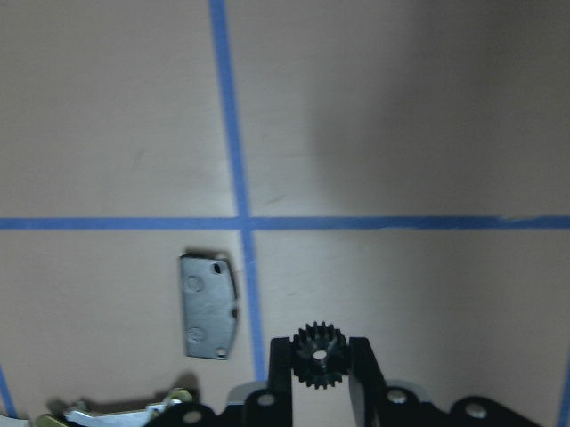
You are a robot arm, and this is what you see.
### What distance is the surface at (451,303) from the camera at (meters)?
Roughly 0.304 m

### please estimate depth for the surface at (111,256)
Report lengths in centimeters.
Roughly 32.1 cm

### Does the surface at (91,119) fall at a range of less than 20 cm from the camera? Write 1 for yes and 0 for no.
0

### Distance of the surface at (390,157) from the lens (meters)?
Roughly 0.274 m

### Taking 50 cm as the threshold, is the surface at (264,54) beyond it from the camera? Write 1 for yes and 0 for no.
0

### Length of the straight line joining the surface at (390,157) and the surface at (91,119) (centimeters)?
Roughly 20.7 cm

